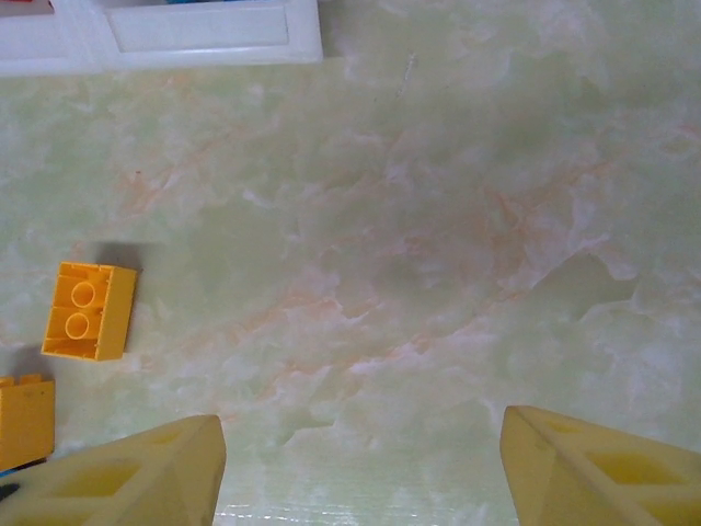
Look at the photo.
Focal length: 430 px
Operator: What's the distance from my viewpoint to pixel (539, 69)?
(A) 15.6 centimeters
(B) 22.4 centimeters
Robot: B
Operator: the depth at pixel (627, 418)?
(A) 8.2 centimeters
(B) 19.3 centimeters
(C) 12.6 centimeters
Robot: B
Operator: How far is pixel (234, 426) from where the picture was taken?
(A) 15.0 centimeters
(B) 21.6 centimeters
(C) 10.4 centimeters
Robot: B
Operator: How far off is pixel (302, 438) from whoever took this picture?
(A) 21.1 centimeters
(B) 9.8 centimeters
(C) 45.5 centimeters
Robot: A
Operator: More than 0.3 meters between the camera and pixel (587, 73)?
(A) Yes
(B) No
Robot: B
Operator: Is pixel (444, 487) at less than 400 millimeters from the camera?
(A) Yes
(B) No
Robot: A
